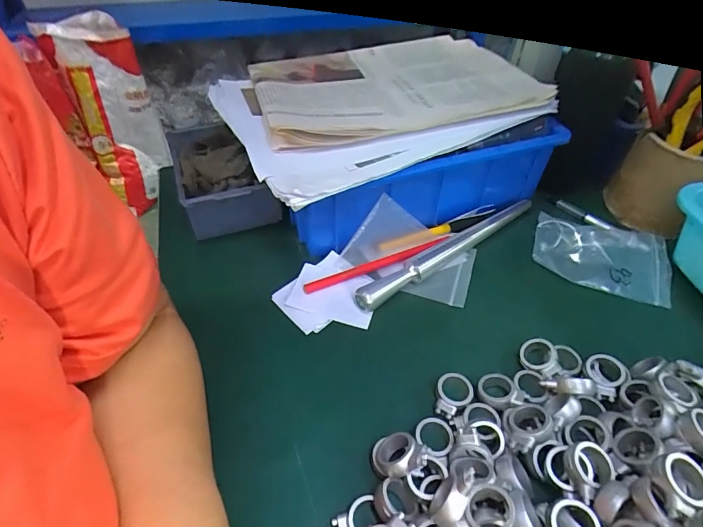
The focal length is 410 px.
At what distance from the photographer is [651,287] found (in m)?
0.369

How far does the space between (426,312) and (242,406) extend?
0.169m

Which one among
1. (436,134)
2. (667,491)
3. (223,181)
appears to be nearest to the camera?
(667,491)

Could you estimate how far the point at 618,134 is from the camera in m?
0.423

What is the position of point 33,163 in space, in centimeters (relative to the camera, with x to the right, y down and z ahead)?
(-11.5, -3.6, 14.7)

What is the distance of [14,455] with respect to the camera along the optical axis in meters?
0.141

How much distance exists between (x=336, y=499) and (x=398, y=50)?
19.93 inches

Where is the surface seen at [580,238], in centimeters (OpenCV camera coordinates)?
(22.5, -2.4, 40.1)

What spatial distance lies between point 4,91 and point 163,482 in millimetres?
171

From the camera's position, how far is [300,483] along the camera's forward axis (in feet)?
0.832

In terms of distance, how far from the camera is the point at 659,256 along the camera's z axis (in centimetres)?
38.8

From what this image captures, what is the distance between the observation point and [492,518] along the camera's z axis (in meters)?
0.221

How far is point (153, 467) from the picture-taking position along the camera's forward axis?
0.641 ft

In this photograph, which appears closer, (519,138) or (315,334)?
(315,334)

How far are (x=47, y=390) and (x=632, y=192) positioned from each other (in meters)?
0.500

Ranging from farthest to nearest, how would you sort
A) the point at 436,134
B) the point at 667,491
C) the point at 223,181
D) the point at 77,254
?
1. the point at 223,181
2. the point at 436,134
3. the point at 667,491
4. the point at 77,254

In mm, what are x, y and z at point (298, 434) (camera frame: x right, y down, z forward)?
(-36, 116, 277)

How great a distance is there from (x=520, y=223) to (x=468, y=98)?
0.460ft

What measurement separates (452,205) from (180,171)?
0.287 metres

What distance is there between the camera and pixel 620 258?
15.35 inches

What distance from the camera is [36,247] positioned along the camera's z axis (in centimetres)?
15.3

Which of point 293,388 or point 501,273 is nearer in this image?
point 293,388

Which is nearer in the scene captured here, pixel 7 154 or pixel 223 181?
pixel 7 154
